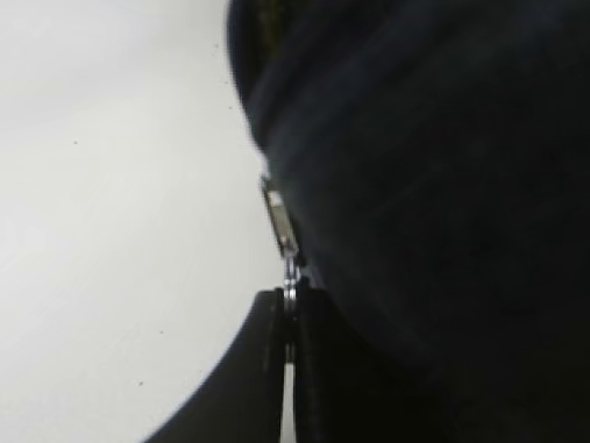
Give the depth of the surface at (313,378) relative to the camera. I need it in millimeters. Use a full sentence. Relative to the camera, the surface at (313,378) sits at a depth of 85 mm.
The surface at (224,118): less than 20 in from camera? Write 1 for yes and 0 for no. 1
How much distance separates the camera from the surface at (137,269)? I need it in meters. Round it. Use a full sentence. The distance between the lens and the surface at (137,269) is 0.19 m.
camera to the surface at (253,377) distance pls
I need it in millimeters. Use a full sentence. The estimated depth of the surface at (253,377) from the camera is 84 mm.
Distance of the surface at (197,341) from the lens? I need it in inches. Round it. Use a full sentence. The surface at (197,341) sits 7 in from the camera.
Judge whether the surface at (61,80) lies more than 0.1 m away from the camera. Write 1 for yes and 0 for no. 1
